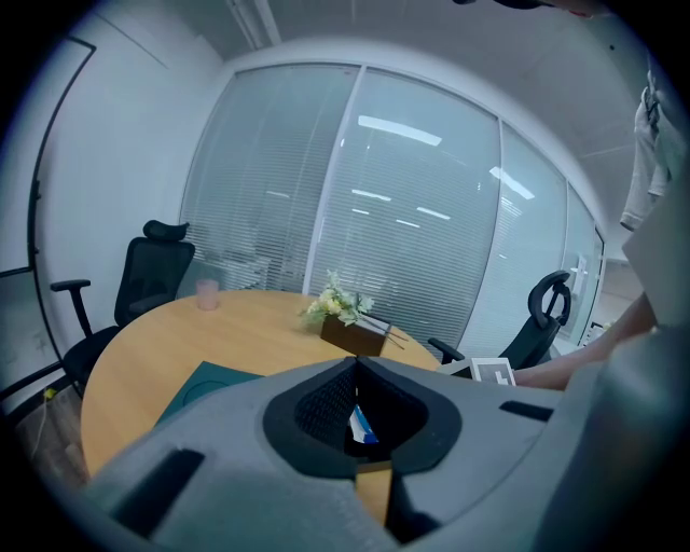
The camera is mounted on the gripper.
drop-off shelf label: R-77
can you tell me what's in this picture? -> it's a fisheye view from a gripper over a round wooden table in an office room, with black chairs, a cup, a flower arrangement and glass panels with blinds behind.
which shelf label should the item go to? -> it should go to shelf R-77.
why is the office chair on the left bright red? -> it's not red, it's black.
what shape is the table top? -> it looks round.
I want to know how far the pink cup @ (205, 293) is from the camera. -> ~0.443 m
The pink cup @ (205, 293) from point (278, 355), distance? -> ~0.339 m
Given point (278, 355) and point (397, 356), return the one farther from the camera. -> Point (397, 356)
